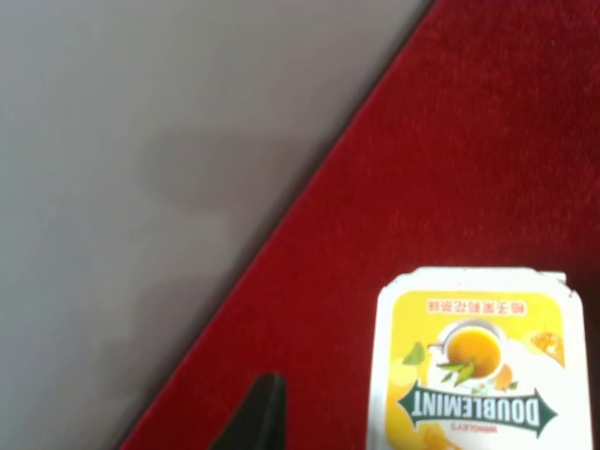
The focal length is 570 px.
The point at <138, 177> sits 206 millimeters from the camera.
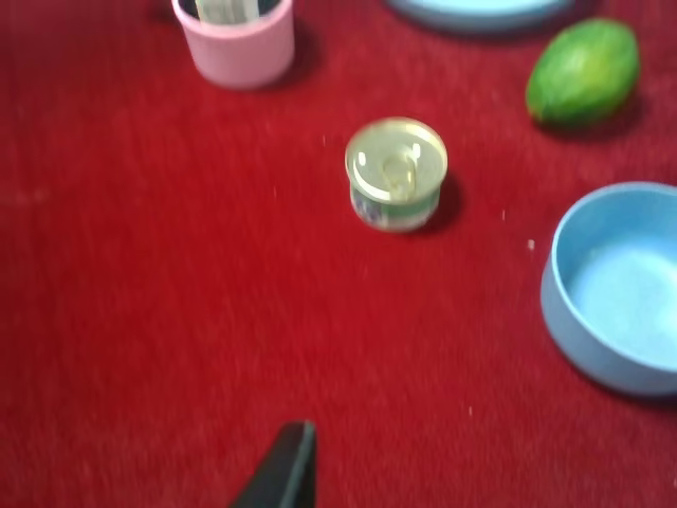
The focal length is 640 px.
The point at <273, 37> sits 454 millimeters from the camera.
